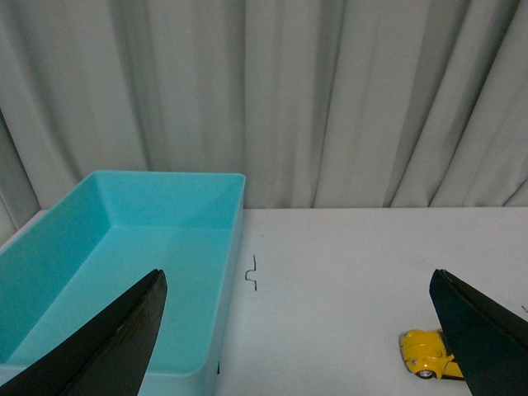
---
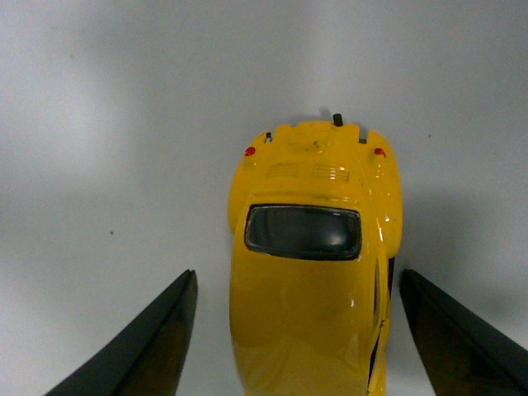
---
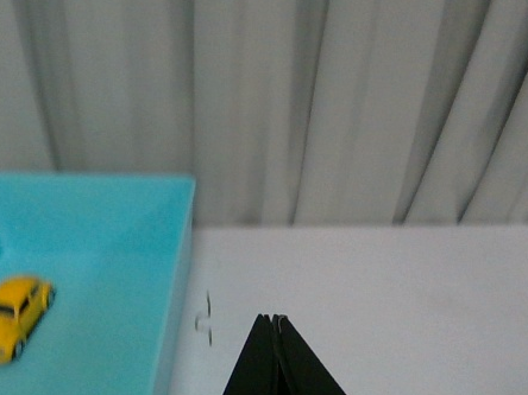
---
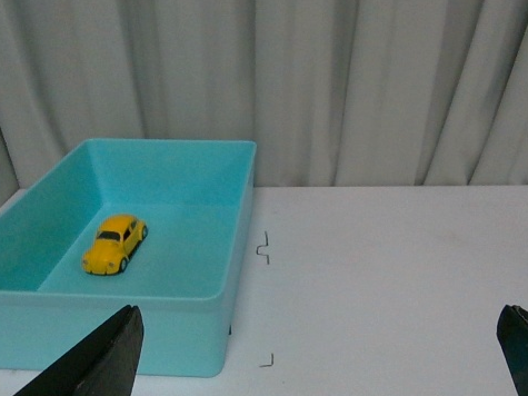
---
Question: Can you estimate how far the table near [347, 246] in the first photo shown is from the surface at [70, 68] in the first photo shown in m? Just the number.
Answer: 0.494

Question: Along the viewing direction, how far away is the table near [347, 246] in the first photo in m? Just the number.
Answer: 0.531

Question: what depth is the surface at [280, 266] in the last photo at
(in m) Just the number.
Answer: 0.534

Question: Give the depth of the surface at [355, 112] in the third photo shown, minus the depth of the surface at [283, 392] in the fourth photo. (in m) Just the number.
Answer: 0.161

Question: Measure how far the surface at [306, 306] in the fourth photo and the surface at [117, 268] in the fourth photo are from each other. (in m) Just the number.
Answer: 0.217

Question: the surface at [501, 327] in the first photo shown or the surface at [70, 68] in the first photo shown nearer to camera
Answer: surface at [501, 327] in the first photo shown

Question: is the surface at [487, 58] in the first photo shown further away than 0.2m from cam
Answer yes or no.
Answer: yes

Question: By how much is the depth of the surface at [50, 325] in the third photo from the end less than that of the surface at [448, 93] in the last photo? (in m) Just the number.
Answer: 0.423

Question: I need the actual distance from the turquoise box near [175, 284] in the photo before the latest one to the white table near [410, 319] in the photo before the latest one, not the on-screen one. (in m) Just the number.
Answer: 0.264

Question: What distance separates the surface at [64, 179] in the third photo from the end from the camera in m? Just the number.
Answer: 0.125

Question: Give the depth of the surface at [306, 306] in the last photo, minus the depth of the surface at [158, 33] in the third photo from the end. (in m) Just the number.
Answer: 0.376

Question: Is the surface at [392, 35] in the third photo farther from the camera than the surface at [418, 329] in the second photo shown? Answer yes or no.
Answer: yes

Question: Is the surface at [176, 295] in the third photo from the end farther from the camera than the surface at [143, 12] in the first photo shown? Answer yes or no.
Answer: no

